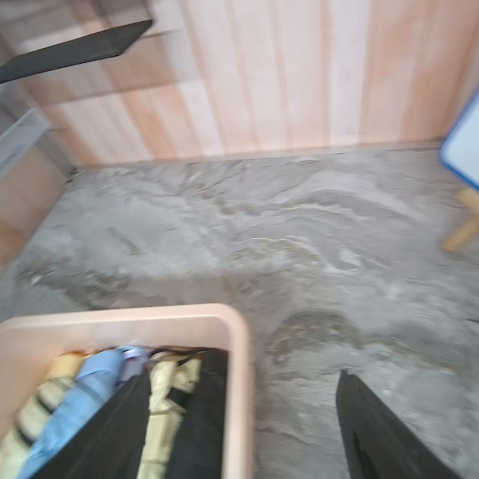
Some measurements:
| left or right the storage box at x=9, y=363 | left |
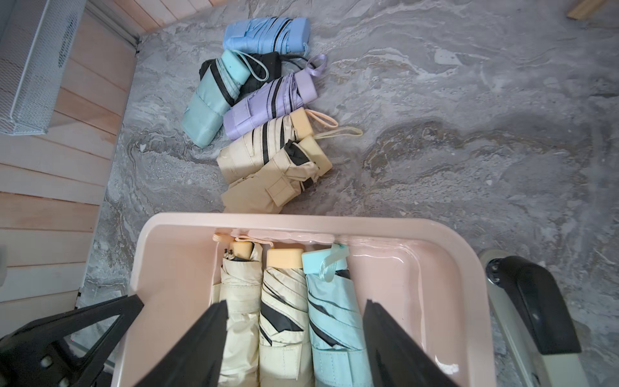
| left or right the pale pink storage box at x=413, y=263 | right |
